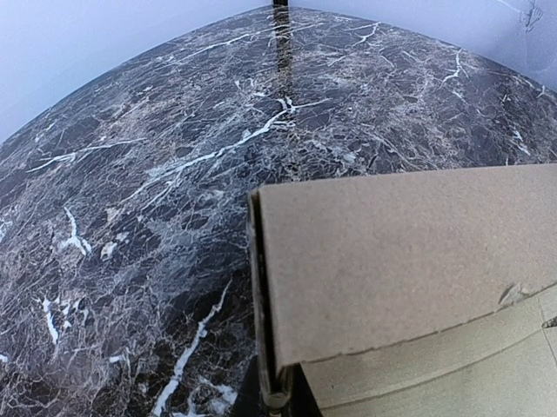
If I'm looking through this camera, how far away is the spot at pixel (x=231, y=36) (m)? About 0.468 m
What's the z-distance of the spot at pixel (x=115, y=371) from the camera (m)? About 0.141 m
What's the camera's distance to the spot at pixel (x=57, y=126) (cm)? About 33.4 cm
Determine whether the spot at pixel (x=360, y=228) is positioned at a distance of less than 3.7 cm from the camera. No
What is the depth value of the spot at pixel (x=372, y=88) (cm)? About 31.1 cm
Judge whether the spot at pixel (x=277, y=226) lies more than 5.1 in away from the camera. No
